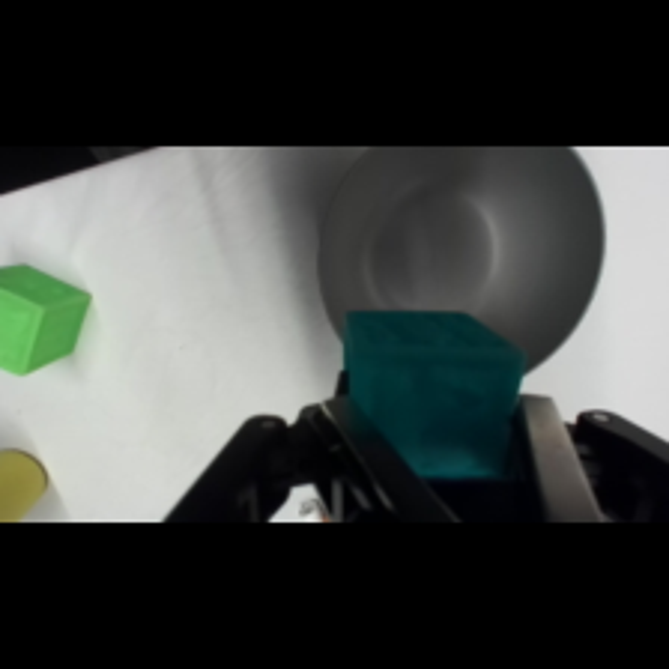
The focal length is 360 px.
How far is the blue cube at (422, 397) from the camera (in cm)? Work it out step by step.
Actual size ≈ 5.0 cm
Opposite edges: (350, 397), (518, 397)
Size in the image = 518 - 350 = 168 px
Depth = focal length × actual size / size in the image = 360 × 5.0 / 168 = 10.7 cm
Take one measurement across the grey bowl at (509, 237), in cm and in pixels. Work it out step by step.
Actual size ≈ 17.4 cm
Opposite edges: (321, 258), (601, 258)
Size in the image = 601 - 321 = 280 px
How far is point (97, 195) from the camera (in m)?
0.274
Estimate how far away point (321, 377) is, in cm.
30.9
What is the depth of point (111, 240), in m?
0.282
